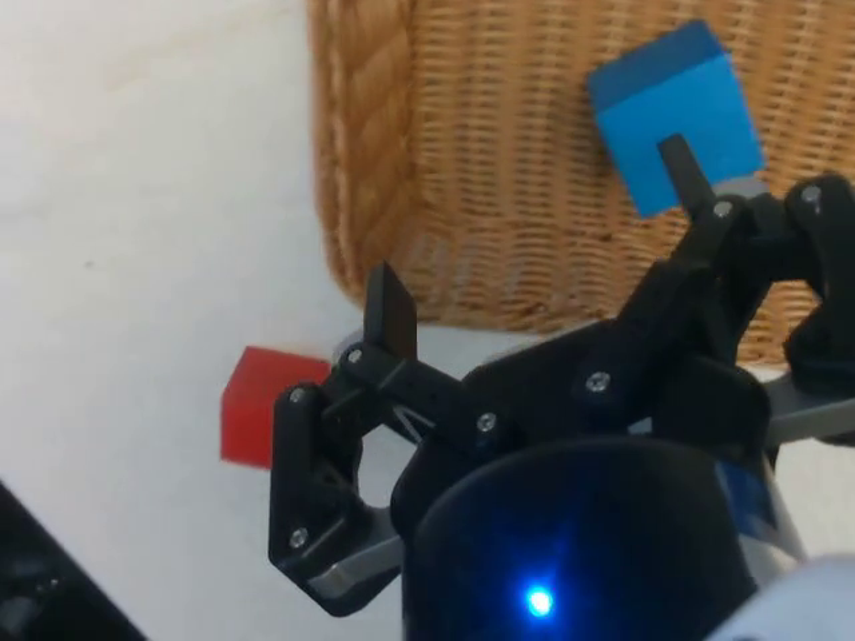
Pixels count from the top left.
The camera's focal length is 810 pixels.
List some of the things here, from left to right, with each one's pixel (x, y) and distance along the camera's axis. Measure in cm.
- red cube: [259, 377], 45.4 cm
- brown wicker basket: [458, 146], 37.6 cm
- blue cube: [684, 83], 29.7 cm

